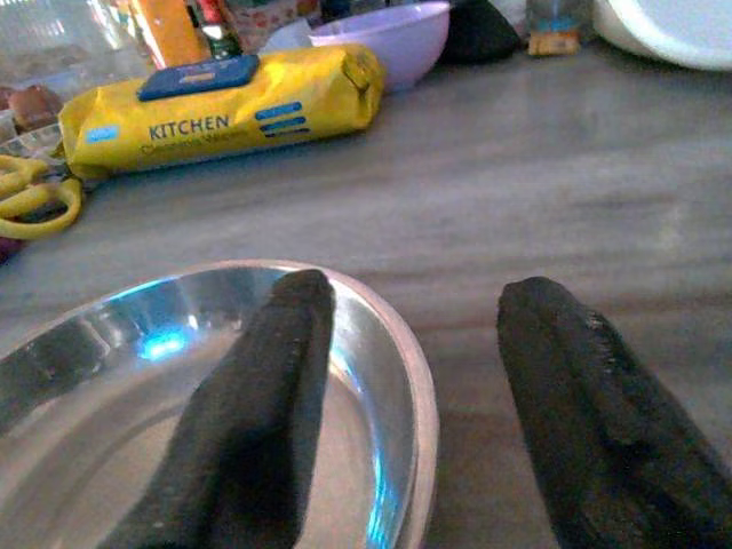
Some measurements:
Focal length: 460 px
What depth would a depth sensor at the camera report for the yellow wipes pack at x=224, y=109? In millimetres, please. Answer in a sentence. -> Its depth is about 327 millimetres.
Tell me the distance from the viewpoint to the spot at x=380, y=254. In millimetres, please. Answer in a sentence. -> The camera is 220 millimetres from the spot at x=380, y=254.
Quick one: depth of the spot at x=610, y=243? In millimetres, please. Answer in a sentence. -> It's 193 millimetres away.
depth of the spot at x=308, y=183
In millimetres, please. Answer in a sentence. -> I'd say 301 millimetres.
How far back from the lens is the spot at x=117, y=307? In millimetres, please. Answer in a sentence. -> I'd say 186 millimetres.
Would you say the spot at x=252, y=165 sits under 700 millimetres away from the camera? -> Yes.
